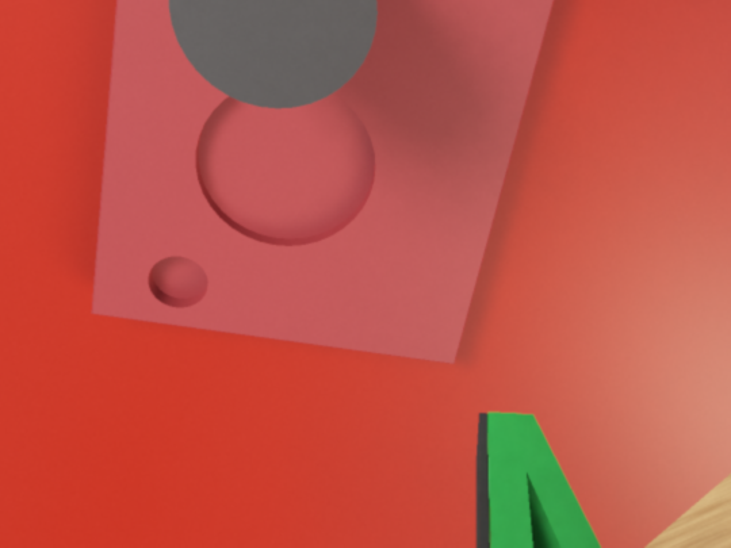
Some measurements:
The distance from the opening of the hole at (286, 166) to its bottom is 0.005 meters.
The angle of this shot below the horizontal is 62 deg.
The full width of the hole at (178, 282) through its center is 0.017 meters.
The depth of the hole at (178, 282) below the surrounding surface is 0.006 meters.
